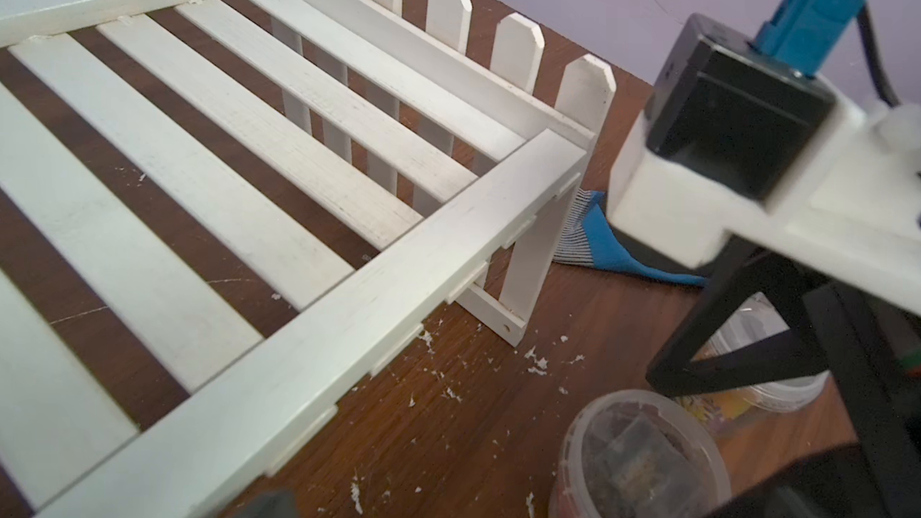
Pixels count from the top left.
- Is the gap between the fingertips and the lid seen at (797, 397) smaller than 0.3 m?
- Yes
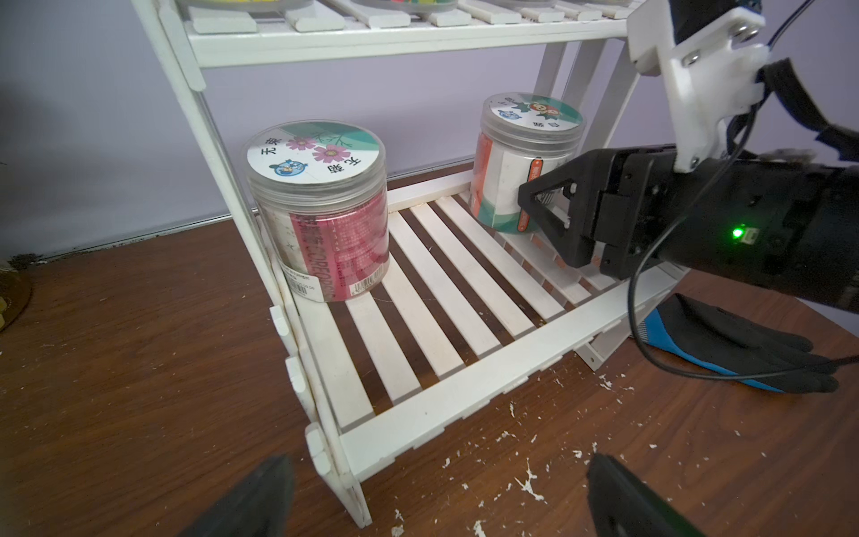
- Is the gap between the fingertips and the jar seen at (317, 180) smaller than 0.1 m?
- No
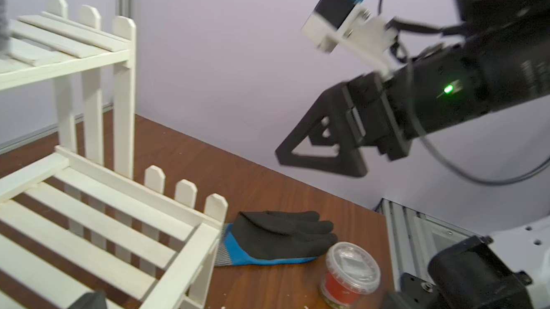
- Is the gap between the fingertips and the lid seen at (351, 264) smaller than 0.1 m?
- No
